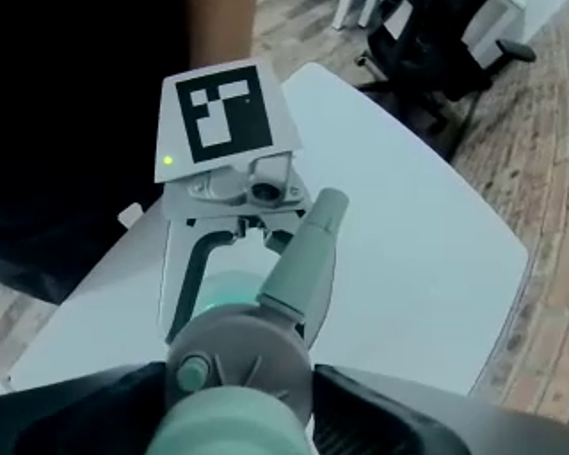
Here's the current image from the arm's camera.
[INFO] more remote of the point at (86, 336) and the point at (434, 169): The point at (434, 169)
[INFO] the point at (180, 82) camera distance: 14.1 centimetres
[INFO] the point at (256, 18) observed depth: 153.9 centimetres
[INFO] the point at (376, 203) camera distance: 43.8 centimetres
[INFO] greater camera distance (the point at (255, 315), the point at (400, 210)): The point at (400, 210)
